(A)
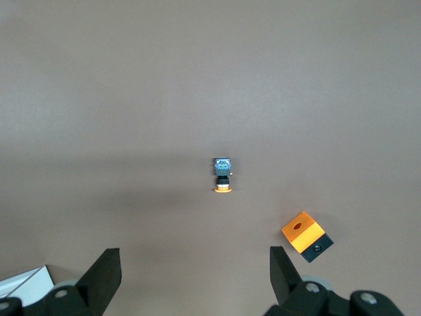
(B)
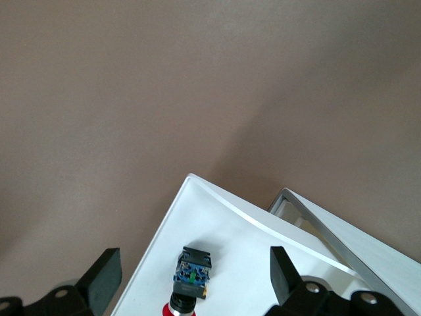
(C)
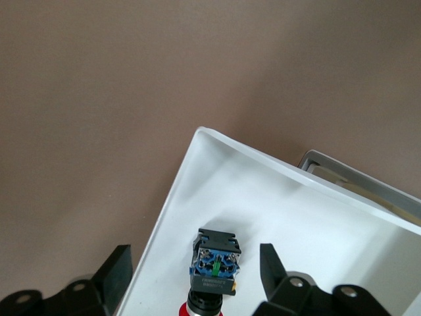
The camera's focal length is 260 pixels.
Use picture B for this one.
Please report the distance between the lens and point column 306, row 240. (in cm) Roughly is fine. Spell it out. twenty-six centimetres
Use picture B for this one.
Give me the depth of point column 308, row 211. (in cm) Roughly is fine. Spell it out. thirty-four centimetres
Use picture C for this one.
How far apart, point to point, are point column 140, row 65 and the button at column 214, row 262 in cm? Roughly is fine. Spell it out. twenty-four centimetres
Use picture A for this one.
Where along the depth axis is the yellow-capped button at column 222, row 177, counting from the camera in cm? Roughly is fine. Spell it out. fifty-eight centimetres
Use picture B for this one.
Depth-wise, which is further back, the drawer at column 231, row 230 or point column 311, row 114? point column 311, row 114
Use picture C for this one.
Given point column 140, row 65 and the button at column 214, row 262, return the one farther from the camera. point column 140, row 65
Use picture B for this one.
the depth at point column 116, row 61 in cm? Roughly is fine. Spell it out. thirty-seven centimetres
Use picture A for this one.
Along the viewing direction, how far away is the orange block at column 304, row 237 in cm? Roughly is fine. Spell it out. fifty-four centimetres
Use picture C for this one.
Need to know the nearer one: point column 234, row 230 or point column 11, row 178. point column 234, row 230
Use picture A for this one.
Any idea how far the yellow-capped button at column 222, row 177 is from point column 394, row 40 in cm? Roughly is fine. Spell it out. forty-eight centimetres
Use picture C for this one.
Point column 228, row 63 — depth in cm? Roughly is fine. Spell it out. thirty-two centimetres
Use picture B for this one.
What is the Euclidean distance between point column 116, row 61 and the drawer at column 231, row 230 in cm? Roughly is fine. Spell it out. twenty-nine centimetres
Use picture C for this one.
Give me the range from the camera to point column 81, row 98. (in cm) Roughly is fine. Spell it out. thirty-two centimetres
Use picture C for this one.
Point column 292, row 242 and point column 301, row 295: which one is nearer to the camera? point column 301, row 295
